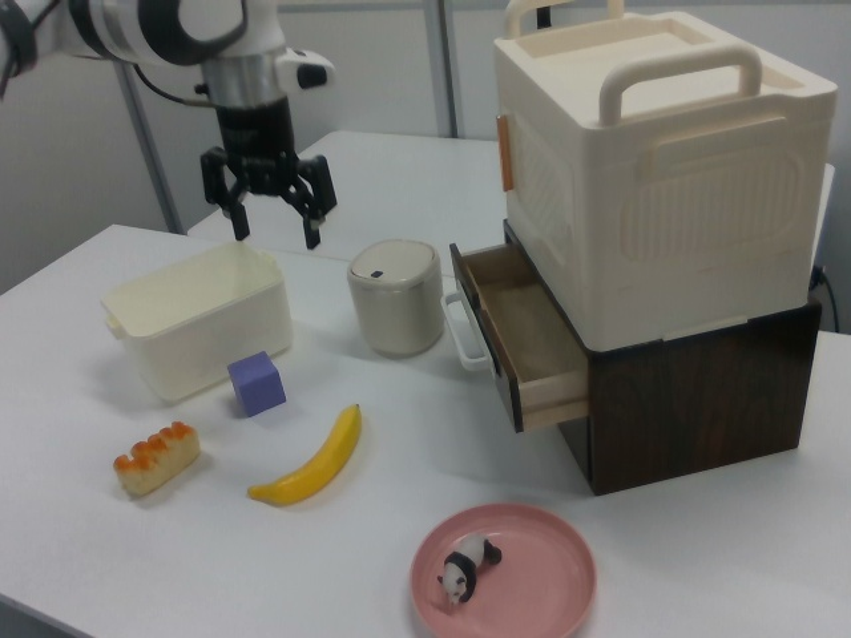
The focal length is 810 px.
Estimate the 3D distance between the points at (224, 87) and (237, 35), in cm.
6.5
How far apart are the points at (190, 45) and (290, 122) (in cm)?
16.4
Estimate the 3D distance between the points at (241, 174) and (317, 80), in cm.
13.2
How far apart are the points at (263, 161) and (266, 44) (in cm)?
12.7
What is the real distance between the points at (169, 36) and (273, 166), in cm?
19.8
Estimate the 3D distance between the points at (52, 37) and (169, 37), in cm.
12.1
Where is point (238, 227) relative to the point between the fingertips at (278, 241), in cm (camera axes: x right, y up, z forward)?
-4.5, 1.5, -0.2
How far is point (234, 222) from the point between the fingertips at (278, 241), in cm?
5.3
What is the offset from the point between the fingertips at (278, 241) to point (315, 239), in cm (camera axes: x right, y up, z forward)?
4.7, -0.1, -2.9
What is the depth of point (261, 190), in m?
0.88
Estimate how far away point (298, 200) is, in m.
0.87
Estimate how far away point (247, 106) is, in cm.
81.0
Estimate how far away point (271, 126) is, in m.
0.82
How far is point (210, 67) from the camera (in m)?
0.78
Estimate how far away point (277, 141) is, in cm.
83.1
